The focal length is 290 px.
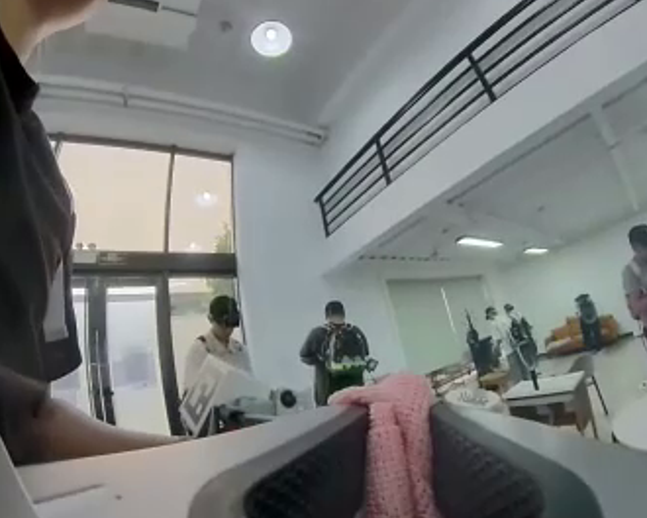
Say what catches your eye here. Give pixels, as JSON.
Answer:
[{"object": "pink cloth", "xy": [395, 477]}]

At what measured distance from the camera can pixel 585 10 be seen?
4.769 ft

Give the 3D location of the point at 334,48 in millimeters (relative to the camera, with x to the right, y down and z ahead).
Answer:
(29, -3460, 4315)

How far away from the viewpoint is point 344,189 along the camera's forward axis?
4531 mm

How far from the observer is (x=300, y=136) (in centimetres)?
525.1

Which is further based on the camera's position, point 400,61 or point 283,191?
point 283,191

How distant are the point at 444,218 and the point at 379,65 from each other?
2532mm

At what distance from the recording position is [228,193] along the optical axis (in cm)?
478.8

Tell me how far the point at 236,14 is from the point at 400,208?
12.449 feet

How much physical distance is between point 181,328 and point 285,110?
399.7 centimetres

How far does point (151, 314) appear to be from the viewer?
3.70 m

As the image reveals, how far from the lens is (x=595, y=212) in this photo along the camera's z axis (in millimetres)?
4313

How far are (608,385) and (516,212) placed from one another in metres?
3.07

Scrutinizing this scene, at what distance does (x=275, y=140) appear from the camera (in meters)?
5.23

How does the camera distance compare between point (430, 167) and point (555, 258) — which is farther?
point (555, 258)

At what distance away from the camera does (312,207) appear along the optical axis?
5.12 m

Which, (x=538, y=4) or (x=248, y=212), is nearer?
(x=538, y=4)

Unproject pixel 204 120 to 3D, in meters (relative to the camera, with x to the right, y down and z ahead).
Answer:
(-1.971, -2.177, 4.541)
